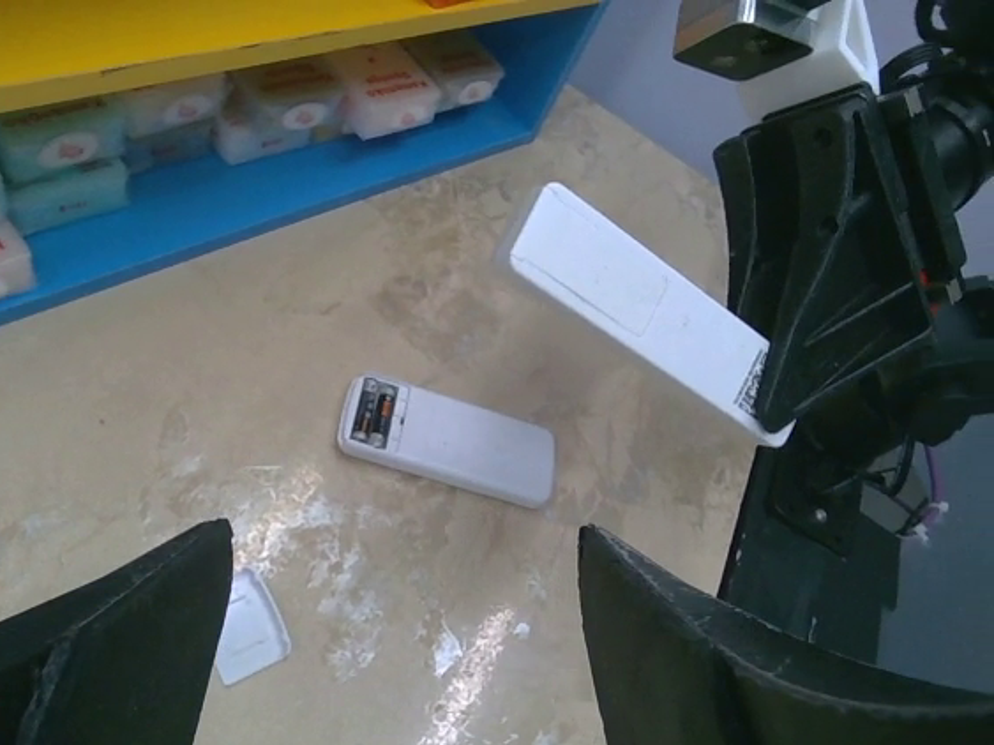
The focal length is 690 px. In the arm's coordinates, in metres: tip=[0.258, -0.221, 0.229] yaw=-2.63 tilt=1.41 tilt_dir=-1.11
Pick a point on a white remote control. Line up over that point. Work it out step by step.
White remote control: at (403, 428)
Where the gripper would land: (286, 713)
Error right in the picture ≈ 0.049 m
Error up in the picture ≈ 0.156 m
Picture right, in the arm's axes = (cos(yaw), sin(yaw)) = (cos(-2.63), sin(-2.63)) = (-0.872, -0.490)
Picture up, in the arm's axes = (-sin(yaw), cos(yaw)) = (0.490, -0.872)
Move = error right × picture right + error up × picture up = 0.049 × (-0.872, -0.490) + 0.156 × (0.490, -0.872) = (0.034, -0.160) m
New position = tip + move = (0.258, -0.221) + (0.034, -0.160) = (0.292, -0.381) m
Distance to move = √(0.034² + (-0.160)²) = 0.164 m
Lined up before moving (within 0.02 m)? 0.164 ≥ 0.02, so no
